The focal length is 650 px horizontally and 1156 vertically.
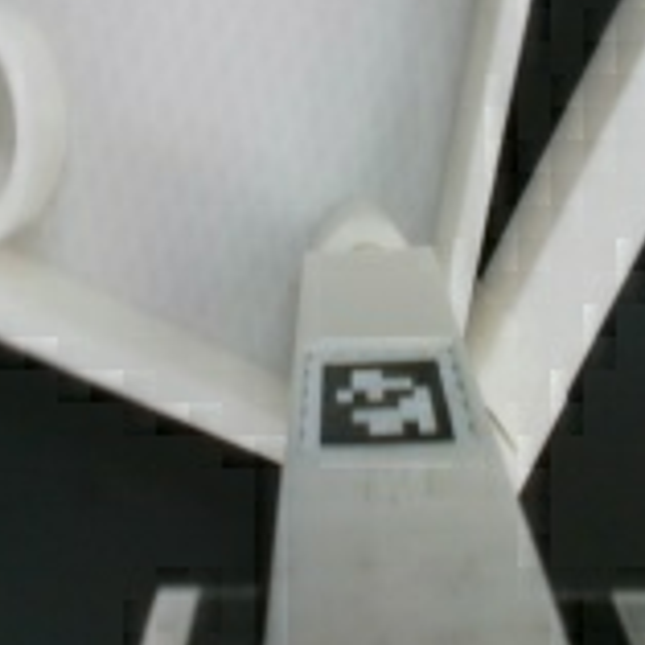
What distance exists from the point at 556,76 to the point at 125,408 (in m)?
0.142

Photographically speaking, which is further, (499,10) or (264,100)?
(264,100)

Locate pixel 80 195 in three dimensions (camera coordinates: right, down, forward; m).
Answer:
(-0.069, -0.021, 0.191)

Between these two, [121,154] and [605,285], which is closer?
[605,285]

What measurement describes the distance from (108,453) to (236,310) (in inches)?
1.81

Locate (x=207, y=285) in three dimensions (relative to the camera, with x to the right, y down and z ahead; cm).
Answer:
(-3.4, -0.6, 19.5)

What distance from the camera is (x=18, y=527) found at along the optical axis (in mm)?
203

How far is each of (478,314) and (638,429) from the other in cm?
6.3

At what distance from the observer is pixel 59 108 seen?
0.185 meters

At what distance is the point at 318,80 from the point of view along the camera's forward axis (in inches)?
7.43

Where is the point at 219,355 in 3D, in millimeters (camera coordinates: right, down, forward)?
(-30, 5, 194)

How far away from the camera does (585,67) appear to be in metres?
0.192

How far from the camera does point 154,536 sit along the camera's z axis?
0.671 feet

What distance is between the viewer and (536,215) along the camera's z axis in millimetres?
181

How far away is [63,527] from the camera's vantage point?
203 mm

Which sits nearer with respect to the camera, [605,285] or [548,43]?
[605,285]

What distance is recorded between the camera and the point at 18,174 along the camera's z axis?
17.1cm

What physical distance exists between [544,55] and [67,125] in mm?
140

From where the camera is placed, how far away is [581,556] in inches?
8.29

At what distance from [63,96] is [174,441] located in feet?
0.211
